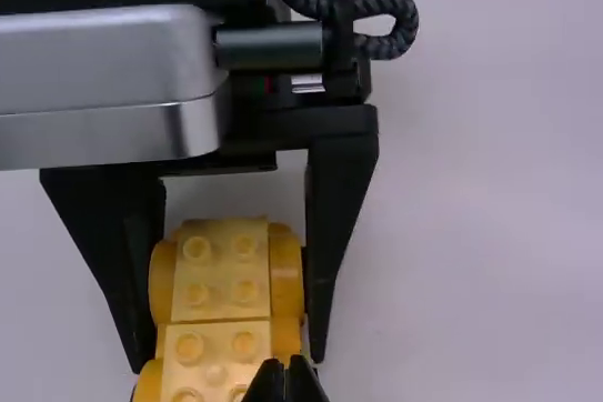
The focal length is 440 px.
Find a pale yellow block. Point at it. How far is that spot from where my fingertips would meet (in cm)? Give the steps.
Where the fingertips would meet: pixel (286, 382), depth: about 9.5 cm
Pale yellow block: pixel (221, 278), depth: about 14.6 cm
Ahead = object depth - fingertip depth = 14.6 - 9.5 = 5.1 cm
Right of the fingertips: about -2.1 cm
Down from the fingertips: about -1.6 cm
Distance = sqrt(ahead^2 + right^2 + down^2) = sqrt(5.1^2 + (-2.1)^2 + (-1.6)^2) = 5.7 cm
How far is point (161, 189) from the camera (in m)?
0.179
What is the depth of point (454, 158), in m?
0.235
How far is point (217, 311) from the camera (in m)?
0.140
